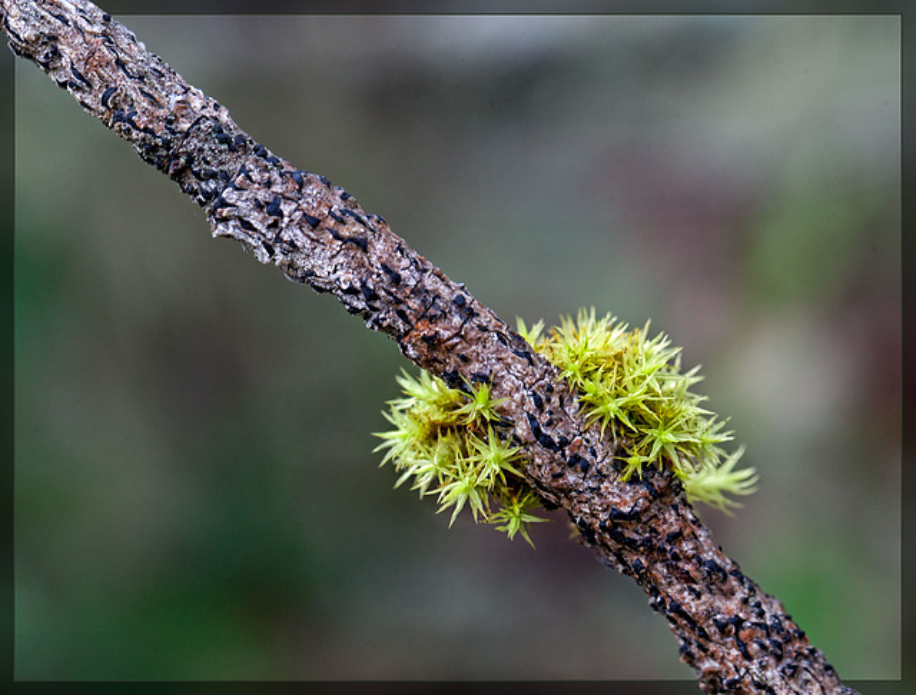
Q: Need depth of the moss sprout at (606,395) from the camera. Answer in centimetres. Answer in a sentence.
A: The estimated depth of the moss sprout at (606,395) from the camera is 5.4 cm.
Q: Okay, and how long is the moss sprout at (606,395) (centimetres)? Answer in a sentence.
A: At its longest, the moss sprout at (606,395) measures roughly 2.5 cm.
